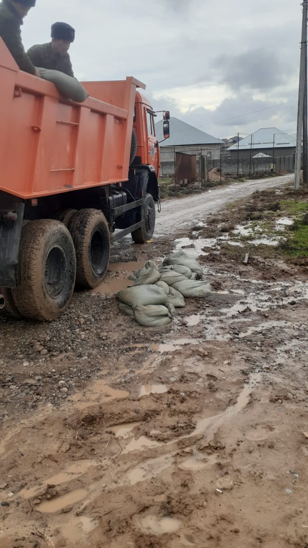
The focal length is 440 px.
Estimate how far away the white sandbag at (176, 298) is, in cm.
538.7
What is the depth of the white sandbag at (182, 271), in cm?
616.8
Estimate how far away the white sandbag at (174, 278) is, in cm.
582.4
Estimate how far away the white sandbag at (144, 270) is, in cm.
605.5
